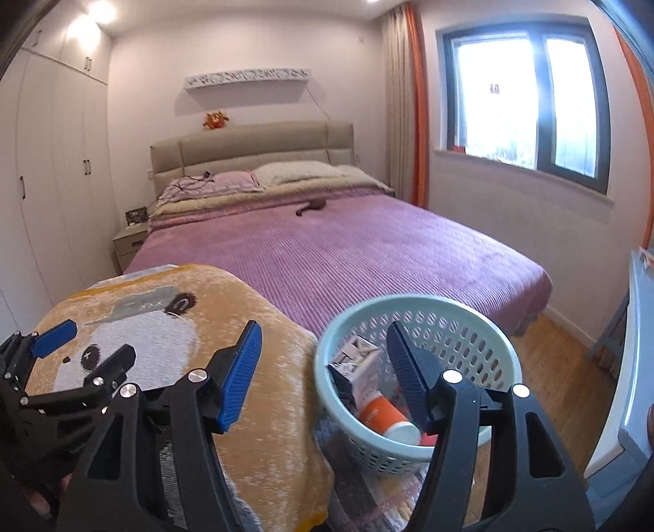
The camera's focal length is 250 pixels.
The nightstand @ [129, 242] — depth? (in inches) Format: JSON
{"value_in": 65.4}
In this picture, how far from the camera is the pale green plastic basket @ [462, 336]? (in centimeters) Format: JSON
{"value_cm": 35.4}
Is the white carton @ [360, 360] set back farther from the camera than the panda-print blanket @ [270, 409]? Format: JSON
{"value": true}
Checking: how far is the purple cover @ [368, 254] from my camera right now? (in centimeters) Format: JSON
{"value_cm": 93.7}
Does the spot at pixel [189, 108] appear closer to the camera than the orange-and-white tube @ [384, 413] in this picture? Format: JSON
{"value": false}
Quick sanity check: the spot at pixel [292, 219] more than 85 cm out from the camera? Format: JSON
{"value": true}
